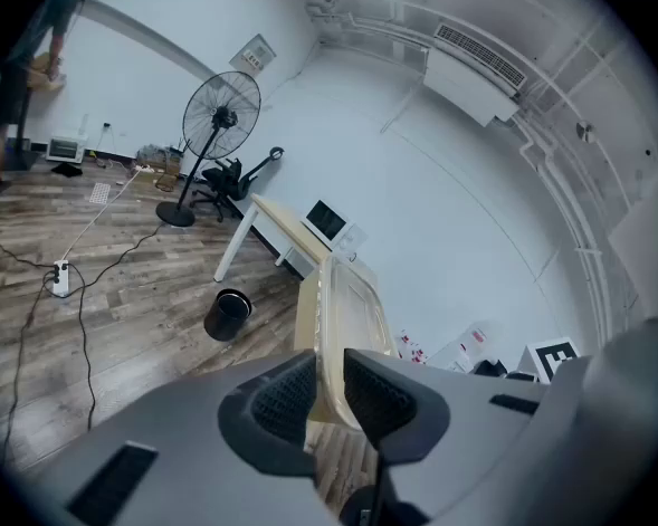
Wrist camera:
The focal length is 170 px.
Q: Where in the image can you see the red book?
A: I can't see the red book here.
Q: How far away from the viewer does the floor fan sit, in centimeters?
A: 109 cm
